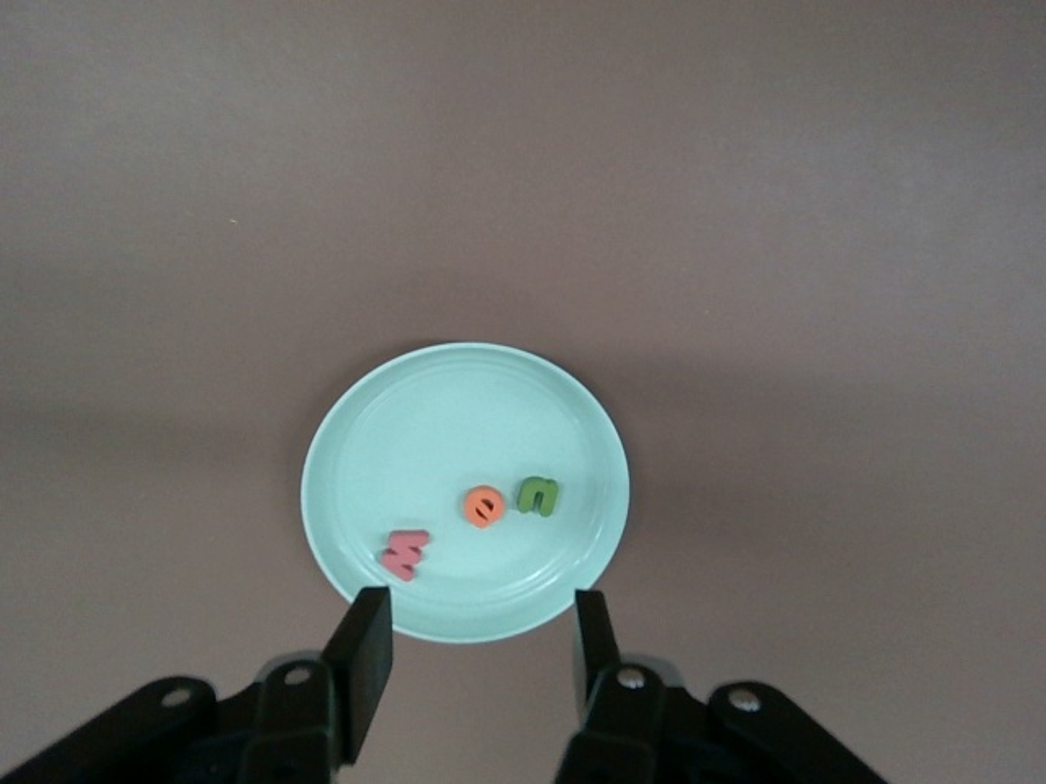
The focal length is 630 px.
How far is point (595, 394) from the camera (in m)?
0.401
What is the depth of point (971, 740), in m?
0.506
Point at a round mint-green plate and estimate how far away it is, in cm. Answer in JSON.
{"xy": [451, 417], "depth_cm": 39.0}
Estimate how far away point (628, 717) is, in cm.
10.4
